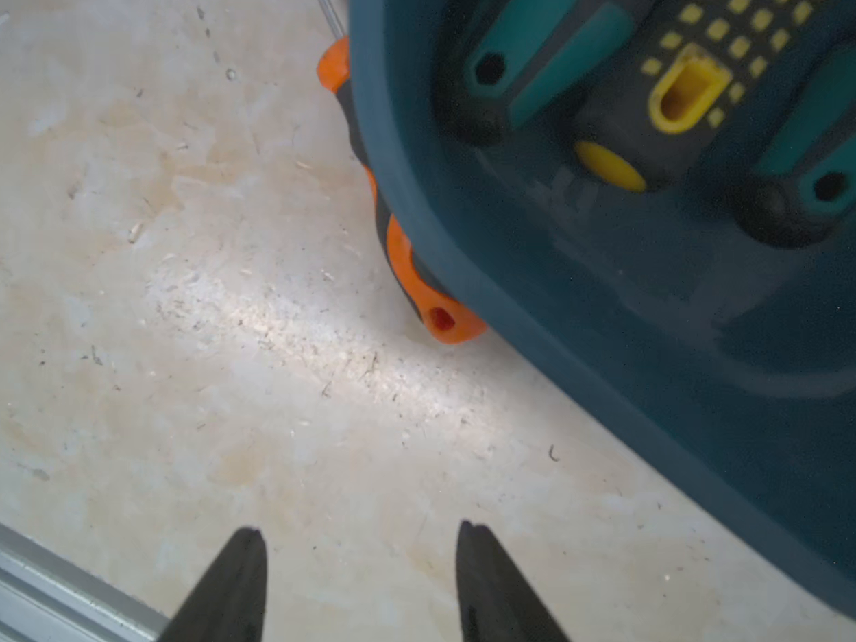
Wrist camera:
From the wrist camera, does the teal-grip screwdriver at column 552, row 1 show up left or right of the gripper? right
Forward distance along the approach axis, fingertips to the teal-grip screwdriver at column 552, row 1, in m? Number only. 0.040
